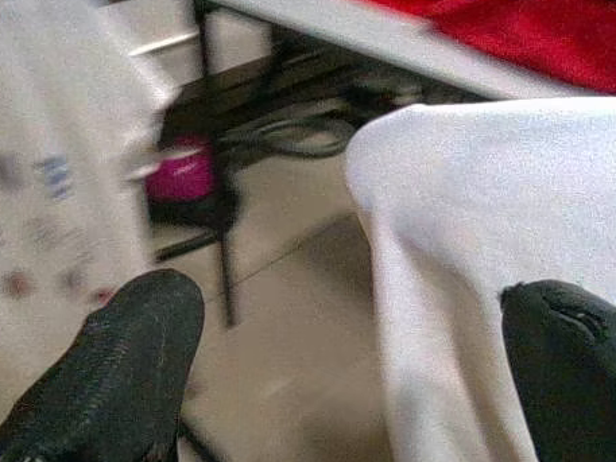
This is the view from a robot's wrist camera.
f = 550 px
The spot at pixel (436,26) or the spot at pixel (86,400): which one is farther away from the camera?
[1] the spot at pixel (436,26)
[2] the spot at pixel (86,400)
[1]
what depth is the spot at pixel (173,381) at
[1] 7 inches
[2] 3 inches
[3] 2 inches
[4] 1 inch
[2]
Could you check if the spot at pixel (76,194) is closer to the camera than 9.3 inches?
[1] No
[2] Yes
[1]
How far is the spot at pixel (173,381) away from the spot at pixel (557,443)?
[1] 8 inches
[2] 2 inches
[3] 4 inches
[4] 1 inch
[2]
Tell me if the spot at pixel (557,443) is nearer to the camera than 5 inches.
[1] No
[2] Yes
[2]
